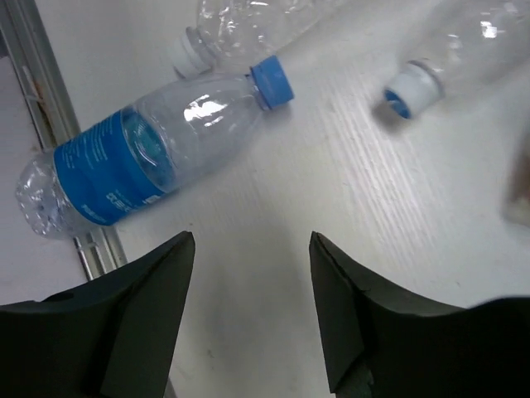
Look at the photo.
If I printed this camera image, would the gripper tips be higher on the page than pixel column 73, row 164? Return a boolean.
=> False.
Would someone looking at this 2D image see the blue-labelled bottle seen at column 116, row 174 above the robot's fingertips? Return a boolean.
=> True.
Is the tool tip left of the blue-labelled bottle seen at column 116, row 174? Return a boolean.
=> false
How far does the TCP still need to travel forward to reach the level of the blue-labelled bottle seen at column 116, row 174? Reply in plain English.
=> I'd say 7.8 centimetres.
